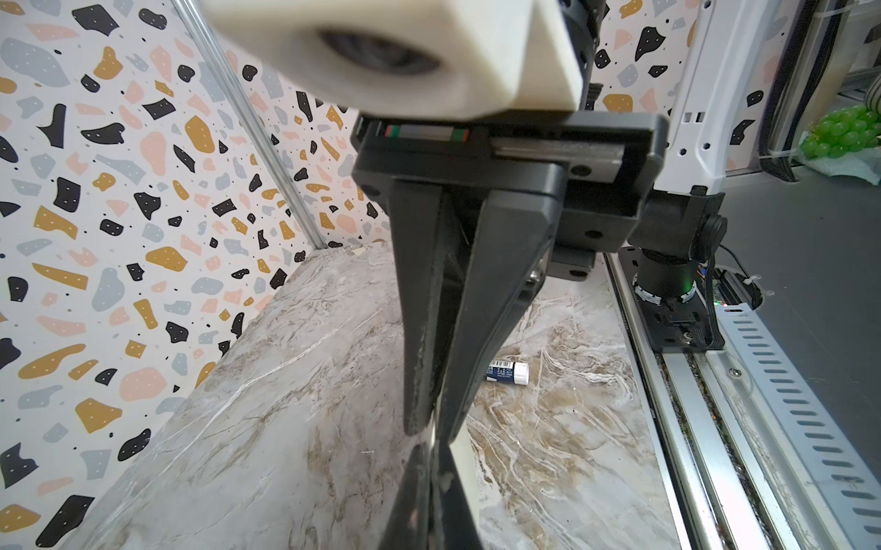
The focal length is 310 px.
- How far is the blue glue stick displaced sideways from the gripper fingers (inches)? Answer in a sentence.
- In the left-right direction, the blue glue stick is displaced from the claw by 3.5 inches right.
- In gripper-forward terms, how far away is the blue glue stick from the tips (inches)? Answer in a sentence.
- In the gripper's forward direction, the gap from the tips to the blue glue stick measures 9.4 inches.
